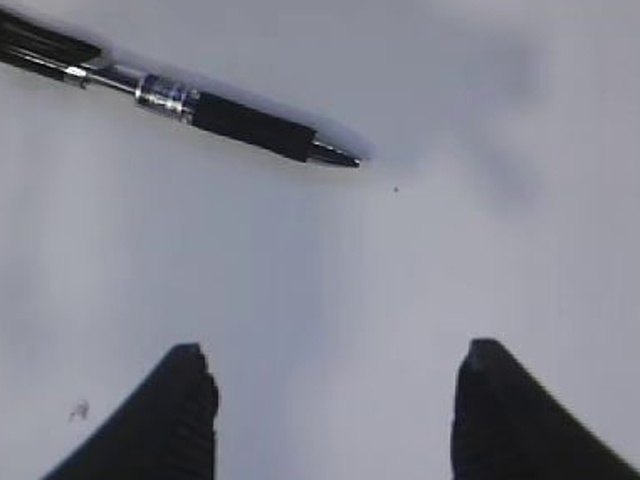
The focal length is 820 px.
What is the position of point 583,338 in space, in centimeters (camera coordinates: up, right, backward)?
(-3.1, 8.4, -26.3)

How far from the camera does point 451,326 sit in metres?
0.27

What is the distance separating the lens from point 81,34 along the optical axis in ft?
0.87

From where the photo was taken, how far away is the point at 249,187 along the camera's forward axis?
26.7 centimetres

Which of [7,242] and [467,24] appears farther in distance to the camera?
[7,242]

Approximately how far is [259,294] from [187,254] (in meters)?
0.03

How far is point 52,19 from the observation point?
0.872 feet

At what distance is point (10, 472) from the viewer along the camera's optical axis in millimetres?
287

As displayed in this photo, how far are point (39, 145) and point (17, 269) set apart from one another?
42mm

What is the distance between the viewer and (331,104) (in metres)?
0.26

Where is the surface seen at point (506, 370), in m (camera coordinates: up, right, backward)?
(-0.016, 0.023, -0.104)

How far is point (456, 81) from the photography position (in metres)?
0.26

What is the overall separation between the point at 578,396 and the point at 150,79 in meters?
0.17

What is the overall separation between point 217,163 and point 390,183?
0.06 meters

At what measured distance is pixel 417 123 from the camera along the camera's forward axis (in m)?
0.26

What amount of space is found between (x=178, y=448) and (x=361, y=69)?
7.19 inches

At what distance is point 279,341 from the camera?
27.2 cm

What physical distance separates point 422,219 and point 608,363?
74 mm

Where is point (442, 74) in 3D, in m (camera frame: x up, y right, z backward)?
(0.052, 0.039, -0.257)
